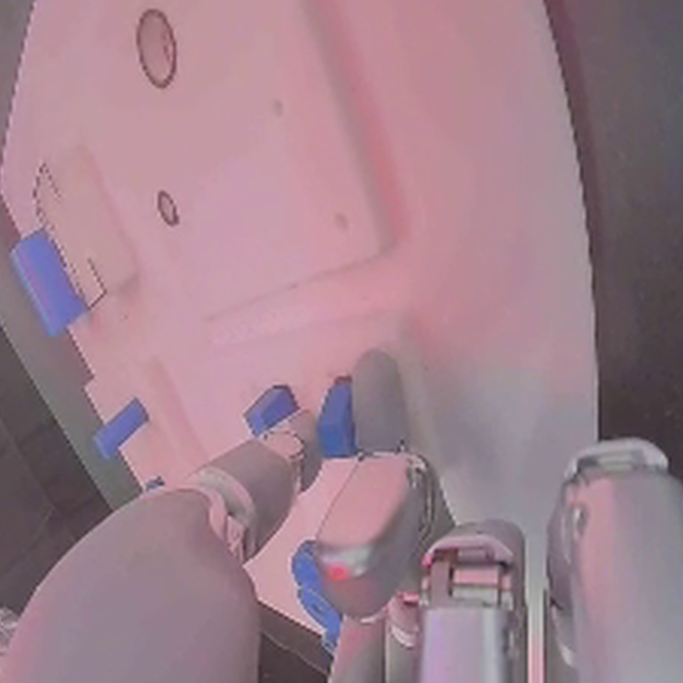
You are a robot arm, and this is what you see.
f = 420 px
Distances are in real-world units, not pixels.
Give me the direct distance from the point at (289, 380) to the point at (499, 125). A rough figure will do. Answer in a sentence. Measured point to point, the point at (289, 380) and the point at (499, 125) are 4in apart.
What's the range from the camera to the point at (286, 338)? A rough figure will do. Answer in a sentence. Along the camera's viewing axis, the point at (286, 338) is 6in out.
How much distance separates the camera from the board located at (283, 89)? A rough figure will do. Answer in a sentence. Looking through the camera, the board located at (283, 89) is about 5in away.
